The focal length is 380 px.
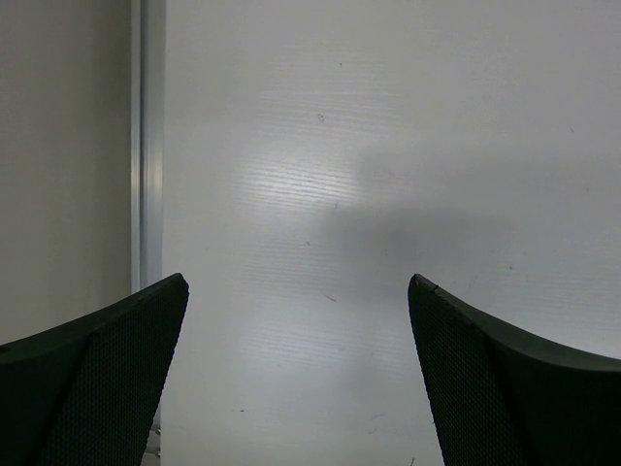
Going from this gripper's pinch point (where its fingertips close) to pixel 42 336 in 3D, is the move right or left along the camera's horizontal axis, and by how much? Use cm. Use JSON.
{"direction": "left", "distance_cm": 5.2}

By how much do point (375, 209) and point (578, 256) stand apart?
0.597 ft

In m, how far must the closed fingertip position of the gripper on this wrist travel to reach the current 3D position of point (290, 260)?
0.221

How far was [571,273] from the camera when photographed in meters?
0.333

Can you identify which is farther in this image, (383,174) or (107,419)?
(383,174)

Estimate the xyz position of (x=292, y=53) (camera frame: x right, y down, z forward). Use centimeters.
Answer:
(-1.6, -16.7, 34.6)

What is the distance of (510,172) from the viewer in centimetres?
33.1

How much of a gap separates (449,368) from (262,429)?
0.350m

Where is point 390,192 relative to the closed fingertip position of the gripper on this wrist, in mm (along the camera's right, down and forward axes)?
(79, -57, 199)

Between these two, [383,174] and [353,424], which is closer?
[383,174]

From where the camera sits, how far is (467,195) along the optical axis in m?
0.338

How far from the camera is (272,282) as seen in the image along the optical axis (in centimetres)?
37.5

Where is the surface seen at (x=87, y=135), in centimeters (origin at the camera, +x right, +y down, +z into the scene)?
(-23.2, -10.5, 39.3)

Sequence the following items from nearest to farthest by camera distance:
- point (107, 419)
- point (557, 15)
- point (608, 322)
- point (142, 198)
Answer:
point (107, 419) < point (557, 15) < point (608, 322) < point (142, 198)

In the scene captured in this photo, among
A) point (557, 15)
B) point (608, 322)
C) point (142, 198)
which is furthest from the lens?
point (142, 198)

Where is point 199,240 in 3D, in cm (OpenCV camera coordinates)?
(-11.1, 0.4, 38.1)

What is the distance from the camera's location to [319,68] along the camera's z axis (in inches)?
13.54

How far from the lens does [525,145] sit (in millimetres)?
326

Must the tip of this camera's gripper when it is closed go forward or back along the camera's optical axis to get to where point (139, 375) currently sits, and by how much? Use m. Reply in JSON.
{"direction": "back", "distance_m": 0.043}

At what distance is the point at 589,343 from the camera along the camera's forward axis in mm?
338

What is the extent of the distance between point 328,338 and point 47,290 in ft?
1.051

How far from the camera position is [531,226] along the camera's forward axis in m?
0.333

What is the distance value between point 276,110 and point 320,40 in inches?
2.88

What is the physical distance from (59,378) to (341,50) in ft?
1.107

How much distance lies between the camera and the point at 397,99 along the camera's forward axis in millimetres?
337

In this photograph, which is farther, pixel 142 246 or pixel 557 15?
pixel 142 246

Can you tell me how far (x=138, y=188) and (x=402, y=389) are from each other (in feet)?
1.092
